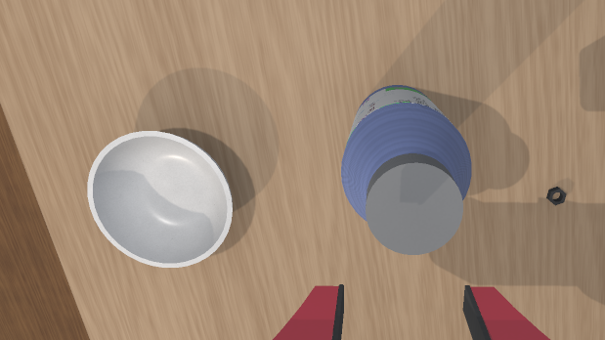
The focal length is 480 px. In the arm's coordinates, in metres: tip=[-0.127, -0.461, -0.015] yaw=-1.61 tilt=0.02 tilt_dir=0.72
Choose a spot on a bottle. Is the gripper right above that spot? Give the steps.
Bottle: pixel (411, 181)
Where the gripper would land: (397, 232)
Gap right in the image ≈ 0.003 m
Gap up in the image ≈ 0.029 m
Image right, in the arm's axes = (cos(yaw), sin(yaw)) = (cos(-1.61), sin(-1.61)) = (-0.039, -0.999)
Image up, in the arm's axes = (-sin(yaw), cos(yaw)) = (0.999, -0.039)
Move = gap right × image right + gap up × image up = 0.003 × (-0.039, -0.999) + 0.029 × (0.999, -0.039) = (0.029, -0.004) m
Goal = tip + move = (-0.127, -0.461) + (0.029, -0.004) = (-0.098, -0.465) m
Length of the move = √(0.029² + (-0.004)²) = 0.029 m
Lined up (within 0.02 m)? 0.029 ≥ 0.02, so no
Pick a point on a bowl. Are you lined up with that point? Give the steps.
Bowl: pixel (159, 198)
Where the gripper would land: (397, 232)
Gap right in the image ≈ -0.142 m
Gap up in the image ≈ -0.025 m, ignoring height (the point only appears above the landing spot because of the viewpoint)
Image right, in the arm's axes = (cos(yaw), sin(yaw)) = (cos(-1.61), sin(-1.61)) = (-0.039, -0.999)
Image up, in the arm's axes = (-sin(yaw), cos(yaw)) = (0.999, -0.039)
Move = gap right × image right + gap up × image up = -0.142 × (-0.039, -0.999) + (-0.025) × (0.999, -0.039) = (-0.019, 0.143) m
Goal = tip + move = (-0.127, -0.461) + (-0.019, 0.143) = (-0.146, -0.318) m
Length of the move = √((-0.019)² + 0.143²) = 0.144 m
Lined up (within 0.02 m)? 0.144 ≥ 0.02, so no
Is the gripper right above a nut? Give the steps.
Nut: pixel (559, 198)
Where the gripper would land: (397, 232)
Gap right in the image ≈ 0.105 m
Gap up in the image ≈ -0.021 m, ignoring height (the point only appears above the landing spot because of the viewpoint)
Image right, in the arm's axes = (cos(yaw), sin(yaw)) = (cos(-1.61), sin(-1.61)) = (-0.039, -0.999)
Image up, in the arm's axes = (-sin(yaw), cos(yaw)) = (0.999, -0.039)
Move = gap right × image right + gap up × image up = 0.105 × (-0.039, -0.999) + (-0.021) × (0.999, -0.039) = (-0.025, -0.104) m
Goal = tip + move = (-0.127, -0.461) + (-0.025, -0.104) = (-0.152, -0.565) m
Length of the move = √((-0.025)² + (-0.104)²) = 0.107 m
Lined up (within 0.02 m)? 0.107 ≥ 0.02, so no
